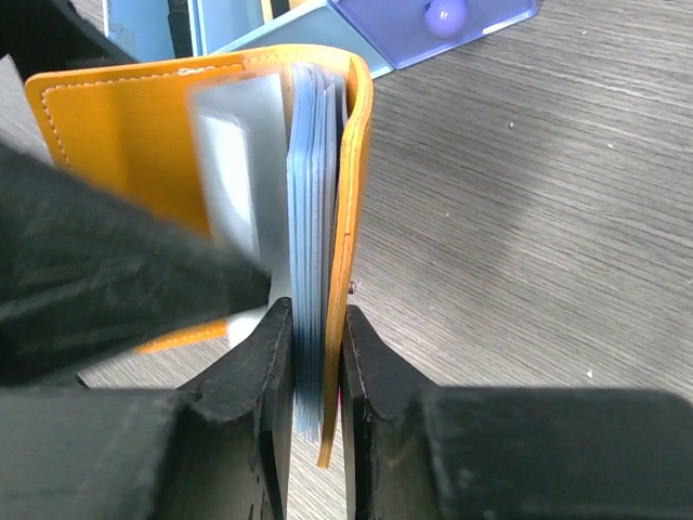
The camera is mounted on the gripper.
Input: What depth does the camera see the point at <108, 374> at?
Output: Estimated at 36.6 centimeters.
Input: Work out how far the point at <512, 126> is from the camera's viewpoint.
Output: About 23.2 centimeters from the camera.
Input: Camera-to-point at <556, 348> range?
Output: About 21.9 centimeters.
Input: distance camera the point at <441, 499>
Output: Looks like 3.2 centimeters.
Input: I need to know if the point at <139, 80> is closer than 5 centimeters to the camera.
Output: no
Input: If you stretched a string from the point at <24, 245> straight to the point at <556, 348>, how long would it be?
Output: About 21.1 centimeters.
